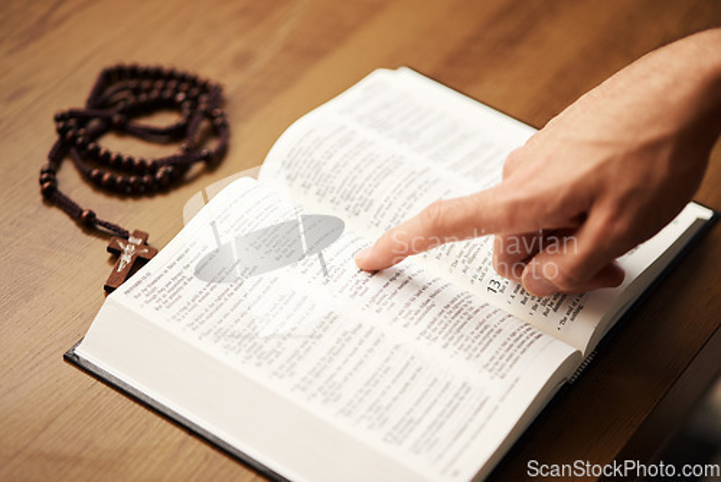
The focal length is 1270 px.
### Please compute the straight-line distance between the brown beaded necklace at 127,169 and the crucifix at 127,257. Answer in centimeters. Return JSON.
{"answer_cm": 7.3}

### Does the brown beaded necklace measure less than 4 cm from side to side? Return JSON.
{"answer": false}

